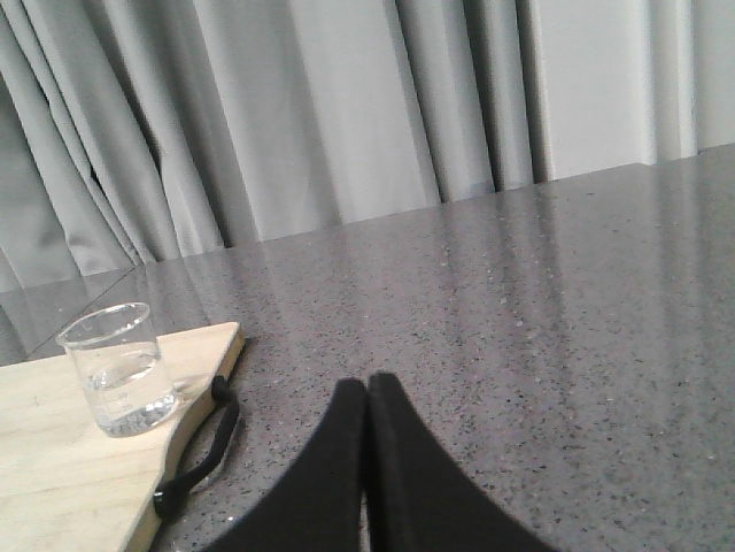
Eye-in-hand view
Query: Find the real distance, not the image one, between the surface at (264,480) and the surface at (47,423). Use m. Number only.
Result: 0.160
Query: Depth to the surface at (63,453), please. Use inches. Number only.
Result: 12.2
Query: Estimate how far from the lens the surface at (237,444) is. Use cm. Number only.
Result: 31.4
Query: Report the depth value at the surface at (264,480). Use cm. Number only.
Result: 27.9
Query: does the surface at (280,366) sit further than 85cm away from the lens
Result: no
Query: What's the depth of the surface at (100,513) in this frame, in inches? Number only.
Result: 9.9
